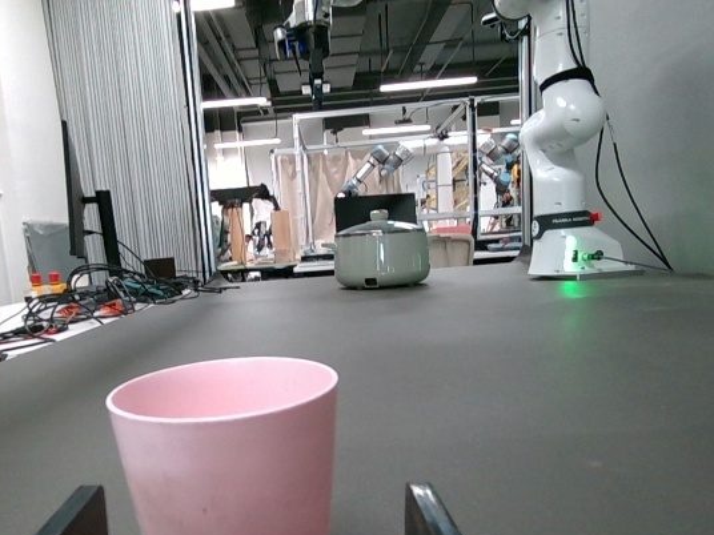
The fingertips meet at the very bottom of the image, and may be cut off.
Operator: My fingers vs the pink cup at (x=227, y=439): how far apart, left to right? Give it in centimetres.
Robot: 0.7 centimeters to the left, roughly.
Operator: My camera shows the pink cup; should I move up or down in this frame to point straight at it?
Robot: Move the hand up.
